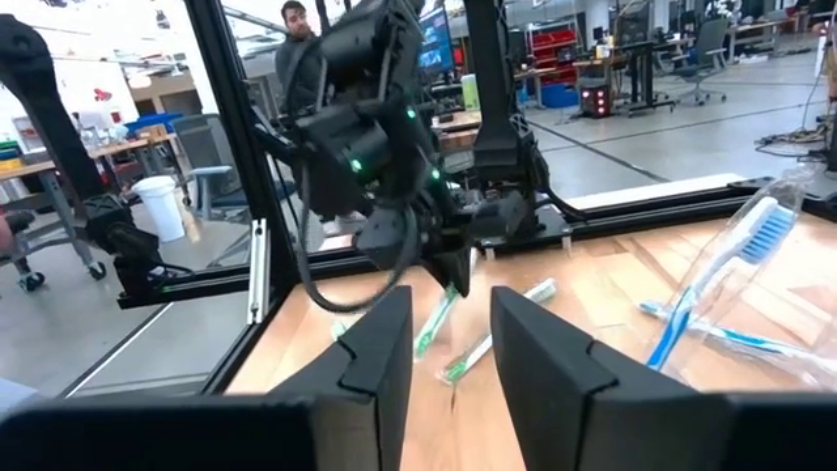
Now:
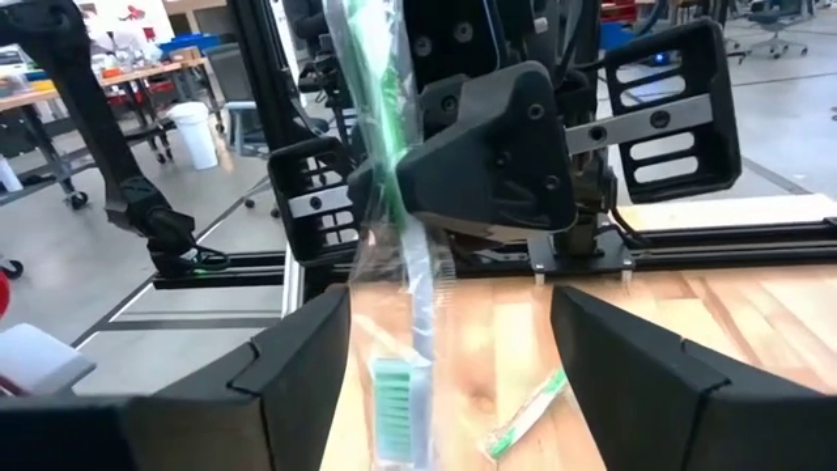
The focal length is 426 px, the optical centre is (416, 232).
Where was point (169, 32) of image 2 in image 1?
[135, 116]
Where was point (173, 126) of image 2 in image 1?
[138, 200]
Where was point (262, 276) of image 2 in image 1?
[224, 284]
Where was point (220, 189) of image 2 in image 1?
[187, 257]
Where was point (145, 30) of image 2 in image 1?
[112, 114]
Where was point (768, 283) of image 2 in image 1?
[686, 234]
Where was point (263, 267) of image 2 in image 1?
[228, 277]
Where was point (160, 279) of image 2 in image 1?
[125, 297]
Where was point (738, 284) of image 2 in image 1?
[661, 238]
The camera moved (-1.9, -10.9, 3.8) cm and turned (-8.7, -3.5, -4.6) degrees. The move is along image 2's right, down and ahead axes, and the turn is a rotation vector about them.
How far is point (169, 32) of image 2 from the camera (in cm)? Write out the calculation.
Match in image 1: (135, 116)
Lens distortion: small
Corrected for the turn = (135, 116) rotated by (8.7, 3.5, 4.6) degrees = (169, 27)
Parallax in y = 27 - 32 = -5 px, too small to triangulate
Depth by eye ≈ 415.7 cm
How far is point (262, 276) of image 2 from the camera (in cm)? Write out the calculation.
Match in image 1: (224, 284)
Lens distortion: small
Corrected for the turn = (224, 284) rotated by (8.7, 3.5, 4.6) degrees = (254, 205)
Parallax in y = 205 - 276 = -71 px
Pixels from centre = 205 - 232 = -27 px
Depth = (focal length × move down - pixels from centre × move ahead) / parallax = (426 × (-10.9) - (-27) × 3.8) / (-71) = (-4643.4 - (-102.6)) / (-71) = -4540.8 / (-71) = 64.0 cm
